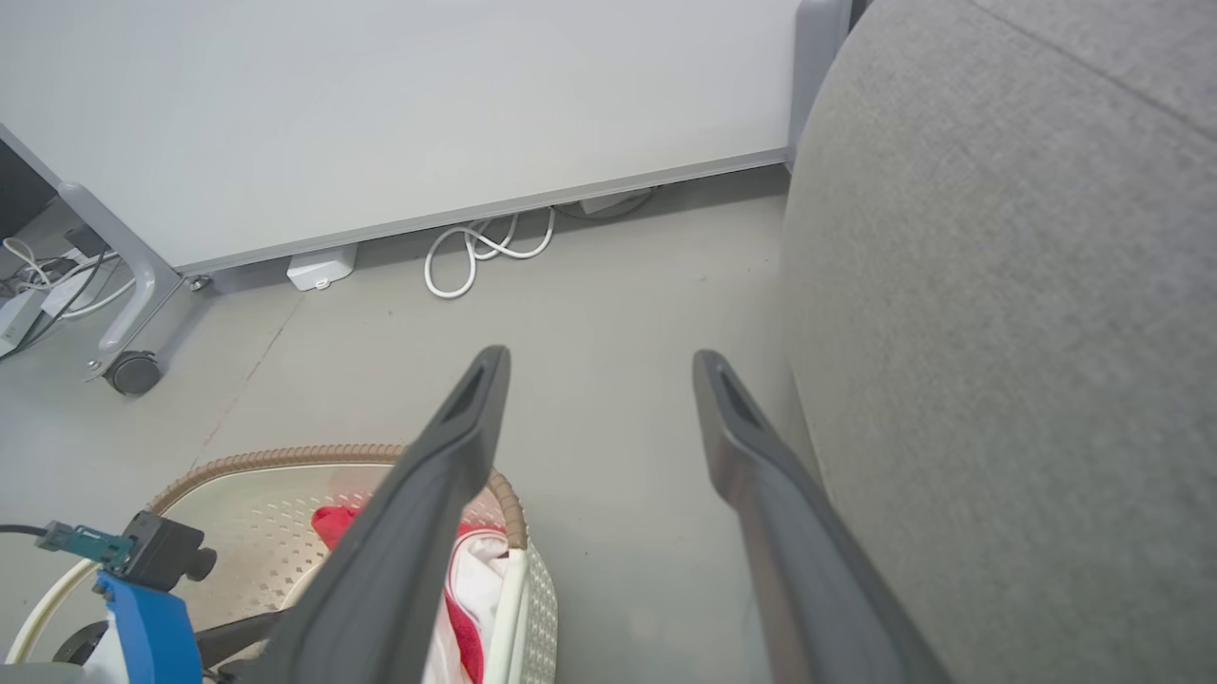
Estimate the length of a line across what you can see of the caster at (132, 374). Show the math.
Real span ≈ 6.4 cm
Opposite edges: (117, 390), (152, 354)
Span in pixels = √((152 − 117)² + (390 − 354)²) = 50 px
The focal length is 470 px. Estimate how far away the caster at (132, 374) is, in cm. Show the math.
Distance from the camera = focal length × real span ÷ span in pixels = 470 × 6.4 ÷ 50 = 60.2 cm
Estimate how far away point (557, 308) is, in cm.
58.1
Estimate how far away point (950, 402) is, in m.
0.13
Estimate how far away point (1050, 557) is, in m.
0.10
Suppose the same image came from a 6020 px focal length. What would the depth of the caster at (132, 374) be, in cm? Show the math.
Distance from the camera = focal length × real span ÷ span in pixels = 6020 × 6.4 ÷ 50 = 770.6 cm
